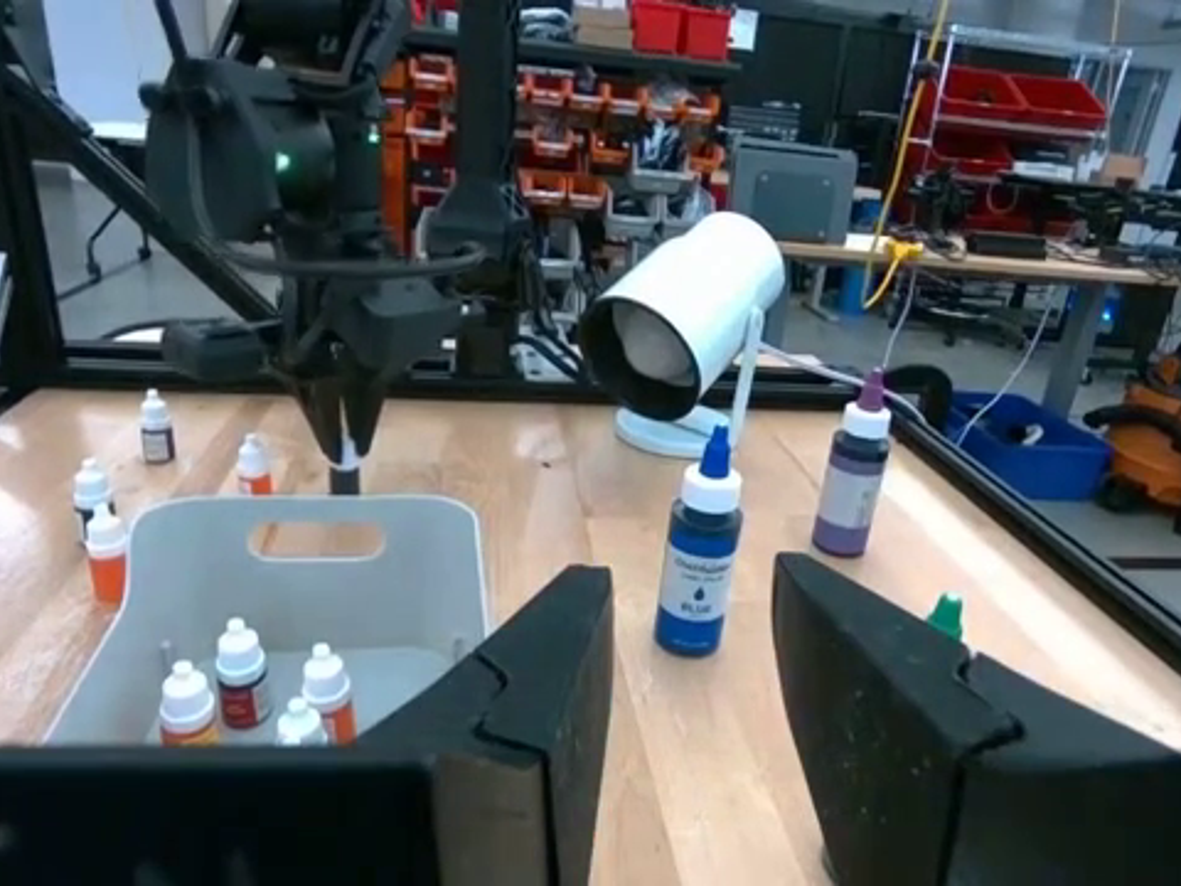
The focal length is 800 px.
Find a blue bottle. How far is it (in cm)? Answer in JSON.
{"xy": [707, 518], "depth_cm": 35.7}
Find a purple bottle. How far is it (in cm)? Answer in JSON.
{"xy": [862, 444], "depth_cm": 45.7}
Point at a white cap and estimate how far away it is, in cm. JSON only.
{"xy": [188, 697], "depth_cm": 28.6}
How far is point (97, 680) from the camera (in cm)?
26.7
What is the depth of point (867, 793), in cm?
7.6
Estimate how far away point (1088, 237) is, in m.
2.965
